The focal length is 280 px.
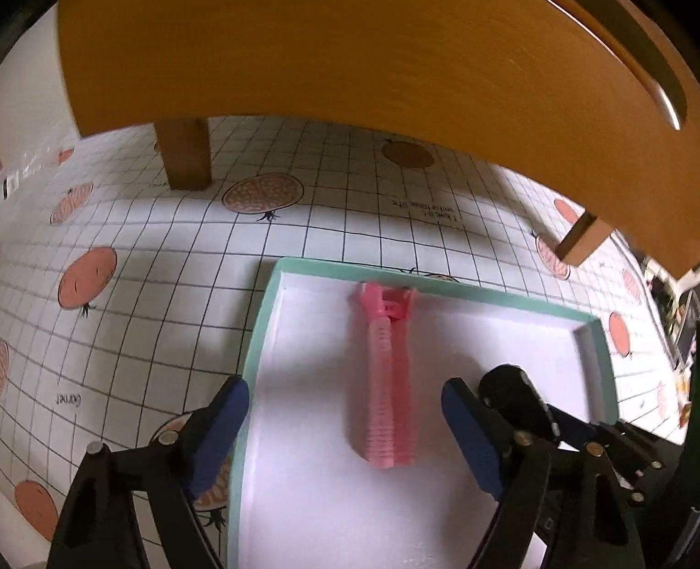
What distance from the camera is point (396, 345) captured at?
149 mm

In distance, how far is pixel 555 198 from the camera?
36.3cm

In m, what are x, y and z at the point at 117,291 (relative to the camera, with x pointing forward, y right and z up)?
(0.158, -0.175, -0.001)

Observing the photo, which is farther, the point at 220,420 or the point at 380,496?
the point at 380,496

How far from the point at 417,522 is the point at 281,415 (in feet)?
0.335

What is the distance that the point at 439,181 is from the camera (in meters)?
0.293

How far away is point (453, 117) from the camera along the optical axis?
69mm

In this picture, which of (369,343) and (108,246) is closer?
(369,343)

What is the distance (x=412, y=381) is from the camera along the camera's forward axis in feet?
0.528

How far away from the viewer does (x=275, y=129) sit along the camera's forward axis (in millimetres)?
303

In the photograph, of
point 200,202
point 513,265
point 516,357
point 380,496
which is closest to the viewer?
point 380,496

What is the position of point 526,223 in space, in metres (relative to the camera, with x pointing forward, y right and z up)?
(0.290, 0.215, 0.078)

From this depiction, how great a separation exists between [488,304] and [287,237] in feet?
0.512

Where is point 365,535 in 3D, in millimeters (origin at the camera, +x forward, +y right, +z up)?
(106, 10, -134)

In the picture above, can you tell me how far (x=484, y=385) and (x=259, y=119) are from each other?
38.6 centimetres

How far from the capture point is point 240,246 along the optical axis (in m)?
0.196

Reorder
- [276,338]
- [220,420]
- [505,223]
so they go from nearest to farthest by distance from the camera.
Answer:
1. [220,420]
2. [276,338]
3. [505,223]

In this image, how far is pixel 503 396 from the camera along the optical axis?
14.2 centimetres

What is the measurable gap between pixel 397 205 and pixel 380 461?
21.2 cm

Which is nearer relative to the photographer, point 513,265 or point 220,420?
point 220,420

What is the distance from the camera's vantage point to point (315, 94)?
0.218 ft

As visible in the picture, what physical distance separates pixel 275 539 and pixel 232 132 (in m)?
0.391

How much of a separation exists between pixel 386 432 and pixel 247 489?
0.080m
